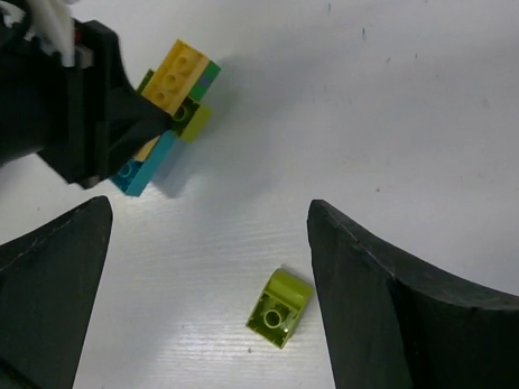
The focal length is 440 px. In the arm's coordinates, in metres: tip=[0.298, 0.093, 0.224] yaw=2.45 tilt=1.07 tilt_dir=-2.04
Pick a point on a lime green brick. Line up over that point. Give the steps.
Lime green brick: at (283, 302)
Going straight down, the gripper lands at: (322, 215)
Gap right in the image ≈ -0.028 m
Gap up in the image ≈ -0.065 m
Image right, in the arm's axes = (cos(yaw), sin(yaw)) = (cos(2.45), sin(2.45)) = (-0.770, 0.638)
Image up, in the arm's axes = (-sin(yaw), cos(yaw)) = (-0.638, -0.770)
Move = gap right · image right + gap up · image up = -0.028 · (-0.770, 0.638) + (-0.065) · (-0.638, -0.770) = (0.063, 0.032) m
Target = tip + move = (0.298, 0.093) + (0.063, 0.032) = (0.361, 0.125) m
Distance to move = √(0.063² + 0.032²) = 0.071 m
Lined up before moving (within 0.02 m)? 0.071 ≥ 0.02, so no
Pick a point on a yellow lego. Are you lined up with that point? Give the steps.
Yellow lego: at (173, 81)
Going straight down, the gripper lands at: (322, 215)
Gap right in the image ≈ -0.096 m
Gap up in the image ≈ 0.100 m
Image right, in the arm's axes = (cos(yaw), sin(yaw)) = (cos(2.45), sin(2.45)) = (-0.770, 0.638)
Image up, in the arm's axes = (-sin(yaw), cos(yaw)) = (-0.638, -0.770)
Move = gap right · image right + gap up · image up = -0.096 · (-0.770, 0.638) + 0.100 · (-0.638, -0.770) = (0.010, -0.138) m
Target = tip + move = (0.298, 0.093) + (0.010, -0.138) = (0.308, -0.045) m
Distance to move = √(0.010² + (-0.138)²) = 0.138 m
Lined up (within 0.02 m)? 0.138 ≥ 0.02, so no
